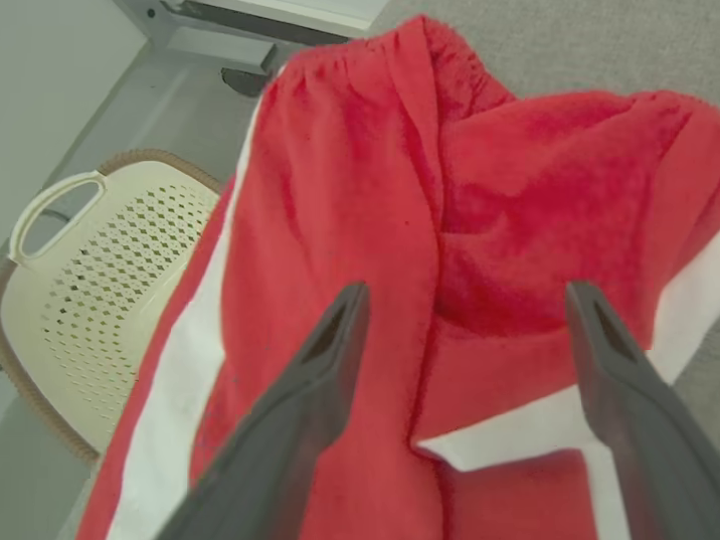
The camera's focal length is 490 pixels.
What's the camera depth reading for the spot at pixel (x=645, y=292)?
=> 127 mm
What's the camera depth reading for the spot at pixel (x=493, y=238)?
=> 154 mm
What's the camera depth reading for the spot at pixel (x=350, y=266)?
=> 159 mm
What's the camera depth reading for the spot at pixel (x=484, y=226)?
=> 159 mm
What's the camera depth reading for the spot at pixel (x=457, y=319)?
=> 153 mm
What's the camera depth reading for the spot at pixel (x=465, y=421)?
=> 130 mm
